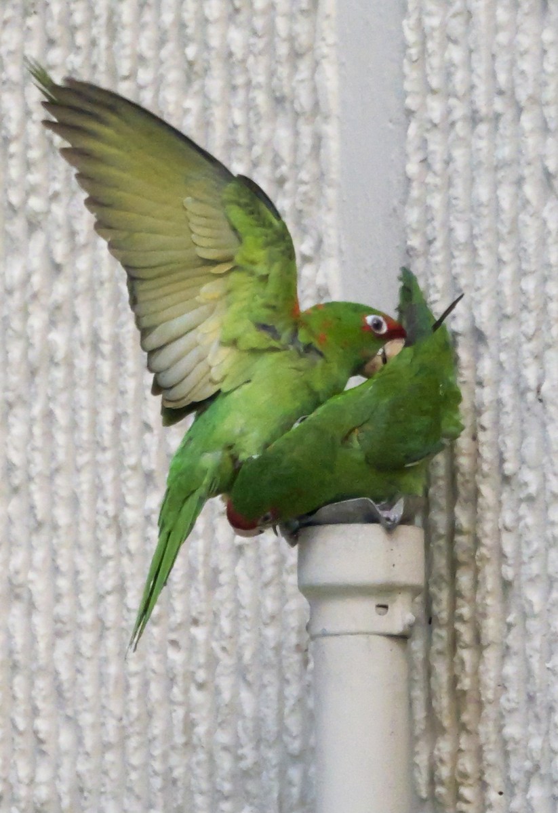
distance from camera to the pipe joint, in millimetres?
Estimated at 991 millimetres.
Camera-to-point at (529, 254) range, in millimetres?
The point at (529, 254) sits about 1062 millimetres away.
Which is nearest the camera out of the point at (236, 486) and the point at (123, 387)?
Pretty sure it's the point at (236, 486).
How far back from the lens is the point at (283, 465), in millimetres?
Approximately 989 millimetres.
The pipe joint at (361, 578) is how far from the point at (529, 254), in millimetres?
Close to 206 millimetres.
